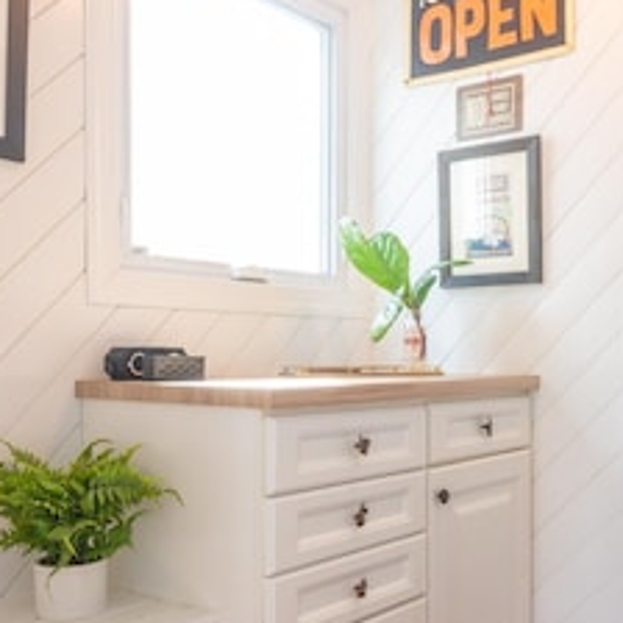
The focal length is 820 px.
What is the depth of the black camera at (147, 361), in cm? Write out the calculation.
Edge pixels: (103, 363), (204, 363)
Real size ≈ 23.9 cm
Size in the image = 204 - 103 = 101 px
Depth = focal length × real size / size in the image = 820 × 23.9 / 101 = 194.0 cm
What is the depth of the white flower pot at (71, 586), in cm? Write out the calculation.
Edge pixels: (33, 589), (108, 589)
Real size ≈ 15.0 cm
Size in the image = 108 - 33 = 75 px
Depth = focal length × real size / size in the image = 820 × 15.0 / 75 = 164.0 cm
